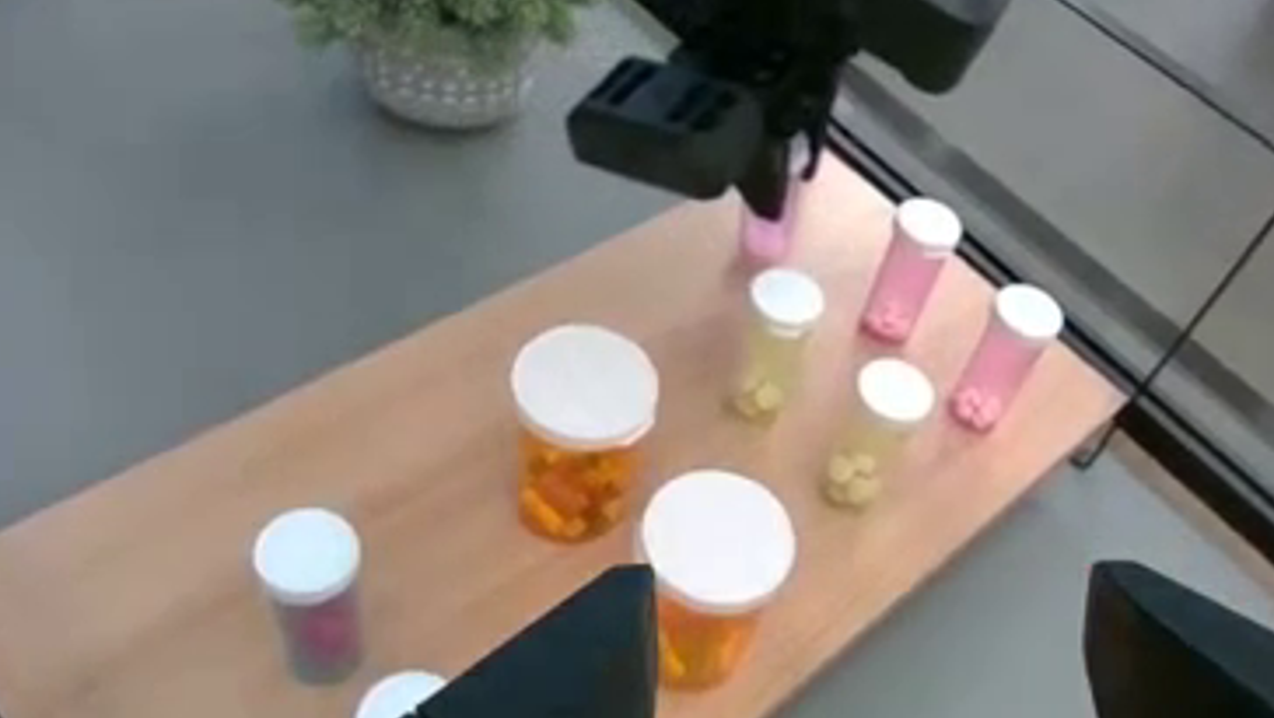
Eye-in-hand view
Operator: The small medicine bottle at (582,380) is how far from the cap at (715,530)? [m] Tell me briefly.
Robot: approx 0.065 m
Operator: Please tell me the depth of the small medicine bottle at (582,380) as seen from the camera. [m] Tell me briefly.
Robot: 0.353 m from the camera.
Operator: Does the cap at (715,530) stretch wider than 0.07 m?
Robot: No
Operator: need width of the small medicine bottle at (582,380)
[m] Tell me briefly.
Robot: Close to 0.038 m.
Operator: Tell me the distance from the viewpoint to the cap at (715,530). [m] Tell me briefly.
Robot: Looks like 0.333 m.
